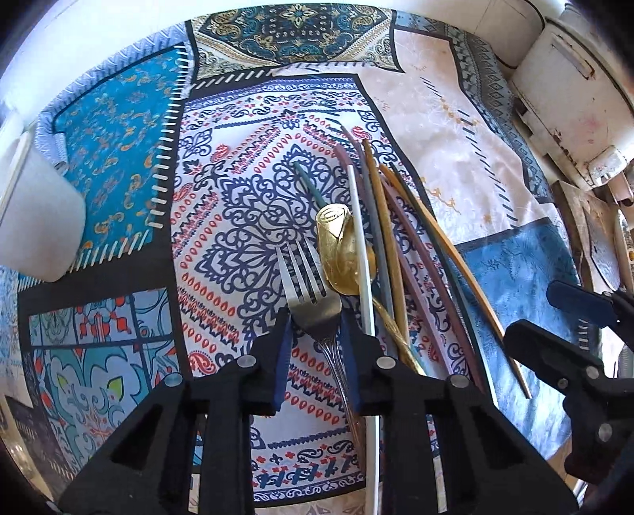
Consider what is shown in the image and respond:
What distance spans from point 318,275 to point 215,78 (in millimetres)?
223

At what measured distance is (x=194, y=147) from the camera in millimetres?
153

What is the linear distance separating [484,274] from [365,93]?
0.188m

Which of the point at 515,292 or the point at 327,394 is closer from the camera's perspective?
the point at 327,394

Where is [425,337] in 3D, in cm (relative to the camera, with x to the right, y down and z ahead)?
(6.5, 4.9, 13.0)

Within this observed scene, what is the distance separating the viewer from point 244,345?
0.393 ft

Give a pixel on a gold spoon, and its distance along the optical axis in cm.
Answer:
[339, 250], 11.6 cm

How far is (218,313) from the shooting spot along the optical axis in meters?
0.123

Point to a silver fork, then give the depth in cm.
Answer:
[317, 311], 11.6 cm

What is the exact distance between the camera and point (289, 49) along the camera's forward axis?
0.204 metres

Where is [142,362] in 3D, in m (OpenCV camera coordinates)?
(-0.105, 0.064, 0.107)

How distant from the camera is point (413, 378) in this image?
0.220 feet

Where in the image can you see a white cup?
[36,222]

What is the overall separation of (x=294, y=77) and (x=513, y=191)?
24.0 centimetres

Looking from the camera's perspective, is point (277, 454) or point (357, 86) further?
point (357, 86)

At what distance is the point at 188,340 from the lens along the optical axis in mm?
116

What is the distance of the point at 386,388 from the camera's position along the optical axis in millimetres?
68

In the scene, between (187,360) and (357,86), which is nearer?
(187,360)

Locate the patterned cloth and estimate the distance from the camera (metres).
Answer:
[222, 222], 0.139 metres

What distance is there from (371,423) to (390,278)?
0.258 ft

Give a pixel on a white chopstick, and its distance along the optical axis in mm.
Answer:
(363, 254), 118 mm

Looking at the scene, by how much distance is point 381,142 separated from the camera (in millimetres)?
171
